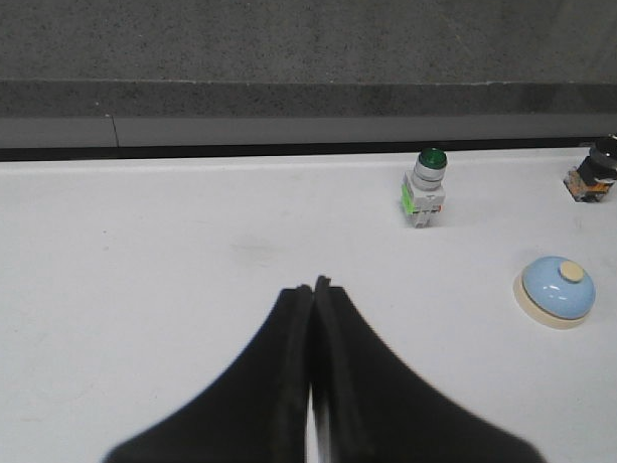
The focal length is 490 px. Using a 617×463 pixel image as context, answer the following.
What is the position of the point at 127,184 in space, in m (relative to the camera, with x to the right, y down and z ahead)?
(-0.177, -0.046, 0.485)

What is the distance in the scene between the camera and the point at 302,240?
0.47 meters

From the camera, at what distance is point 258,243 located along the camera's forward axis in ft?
1.49

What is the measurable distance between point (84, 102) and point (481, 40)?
1.389 ft

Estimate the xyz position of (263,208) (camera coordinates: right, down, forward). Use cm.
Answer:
(-4.5, -2.2, 48.4)

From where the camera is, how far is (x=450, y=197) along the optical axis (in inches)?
20.50

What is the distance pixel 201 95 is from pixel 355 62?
0.523 ft

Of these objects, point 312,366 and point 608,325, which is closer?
point 312,366

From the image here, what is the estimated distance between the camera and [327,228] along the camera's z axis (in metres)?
0.48

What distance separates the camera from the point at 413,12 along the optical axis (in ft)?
1.92

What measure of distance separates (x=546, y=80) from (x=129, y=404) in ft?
1.59

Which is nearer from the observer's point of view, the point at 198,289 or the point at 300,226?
the point at 198,289

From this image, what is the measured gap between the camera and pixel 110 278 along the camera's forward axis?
41.5 centimetres

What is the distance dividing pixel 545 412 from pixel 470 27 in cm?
42.0

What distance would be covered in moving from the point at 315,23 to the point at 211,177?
21.1 centimetres

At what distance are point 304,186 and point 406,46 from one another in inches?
7.43

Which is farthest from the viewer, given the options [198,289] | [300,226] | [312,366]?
[300,226]

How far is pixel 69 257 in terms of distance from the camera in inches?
16.68

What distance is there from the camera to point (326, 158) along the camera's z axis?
54.2 cm

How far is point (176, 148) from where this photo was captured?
1.715ft

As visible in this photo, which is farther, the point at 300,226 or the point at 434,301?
the point at 300,226

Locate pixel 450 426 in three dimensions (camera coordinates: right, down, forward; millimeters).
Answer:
(18, 25, 64)

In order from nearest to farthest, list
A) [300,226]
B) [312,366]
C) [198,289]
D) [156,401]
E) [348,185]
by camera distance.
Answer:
[312,366] < [156,401] < [198,289] < [300,226] < [348,185]
